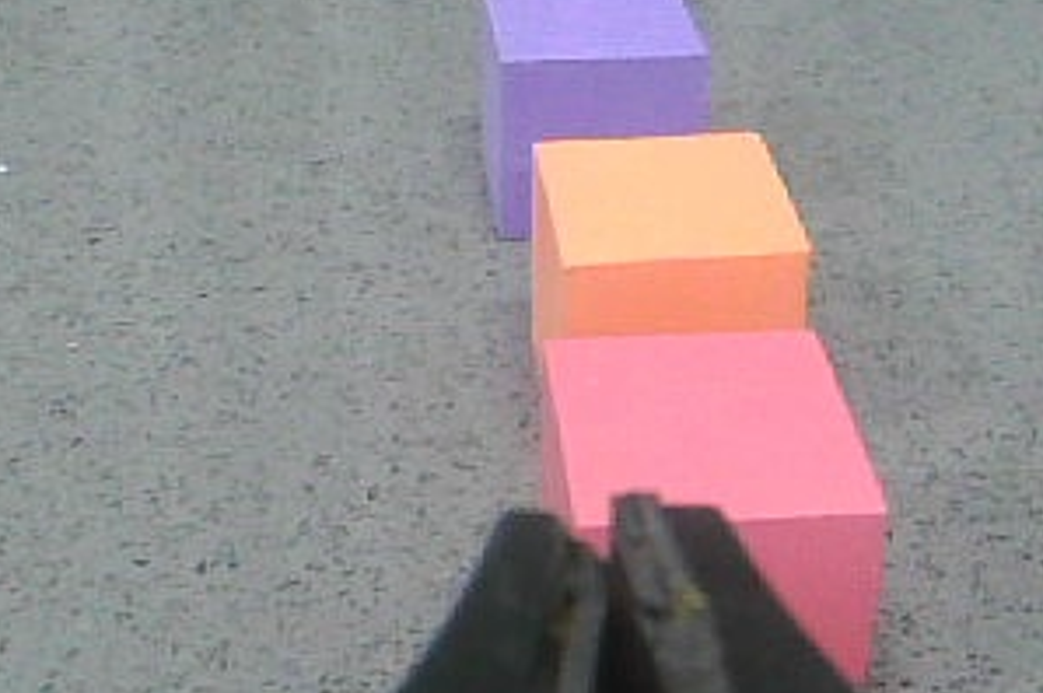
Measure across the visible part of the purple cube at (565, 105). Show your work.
Actual size ≈ 6.6 cm
Opposite edges: (483, 107), (707, 102)
Size in the image = √((707 − 483)² + (107 − 102)²) = 224 px
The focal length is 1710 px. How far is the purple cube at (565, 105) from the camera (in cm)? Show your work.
Depth = focal length × actual size ÷ size in the image = 1710 × 6.6 ÷ 224 = 50.4 cm
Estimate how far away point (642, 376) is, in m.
0.357
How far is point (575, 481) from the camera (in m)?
0.329
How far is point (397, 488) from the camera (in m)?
0.418
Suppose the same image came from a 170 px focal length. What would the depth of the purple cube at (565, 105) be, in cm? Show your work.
Depth = focal length × actual size ÷ size in the image = 170 × 6.6 ÷ 224 = 5.0 cm
